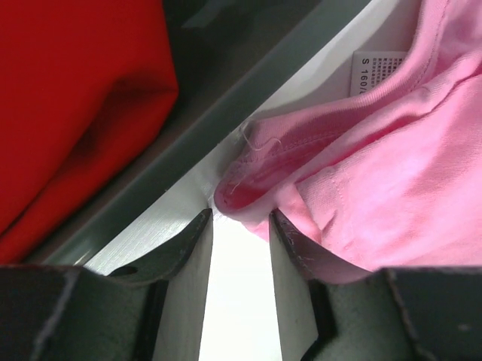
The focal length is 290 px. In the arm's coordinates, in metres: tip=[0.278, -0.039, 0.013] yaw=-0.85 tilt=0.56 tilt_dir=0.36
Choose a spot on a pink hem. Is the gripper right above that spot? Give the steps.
Pink hem: pixel (257, 192)
Spot straight below the gripper: (236, 213)
Gap right in the image ≈ 0.008 m
Gap up in the image ≈ 0.015 m
Image right, in the arm's axes = (cos(yaw), sin(yaw)) = (cos(-0.85), sin(-0.85)) = (0.660, -0.751)
Image up, in the arm's axes = (-sin(yaw), cos(yaw)) = (0.751, 0.660)
Move = gap right × image right + gap up × image up = 0.008 × (0.660, -0.751) + 0.015 × (0.751, 0.660) = (0.017, 0.004) m
Target = tip + move = (0.278, -0.039) + (0.017, 0.004) = (0.295, -0.035) m
Distance to move = √(0.017² + 0.004²) = 0.017 m
Lined up (within 0.02 m)? 0.017 < 0.02, so yes
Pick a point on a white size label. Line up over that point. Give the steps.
White size label: pixel (380, 68)
Spot straight below the gripper: (236, 213)
Gap right in the image ≈ 0.065 m
Gap up in the image ≈ 0.069 m
Image right, in the arm's axes = (cos(yaw), sin(yaw)) = (cos(-0.85), sin(-0.85)) = (0.660, -0.751)
Image up, in the arm's axes = (-sin(yaw), cos(yaw)) = (0.751, 0.660)
Move = gap right × image right + gap up × image up = 0.065 × (0.660, -0.751) + 0.069 × (0.751, 0.660) = (0.095, -0.003) m
Target = tip + move = (0.278, -0.039) + (0.095, -0.003) = (0.373, -0.042) m
Distance to move = √(0.095² + (-0.003)²) = 0.095 m
Lined up already (within 0.02 m)? 0.095 ≥ 0.02, so no
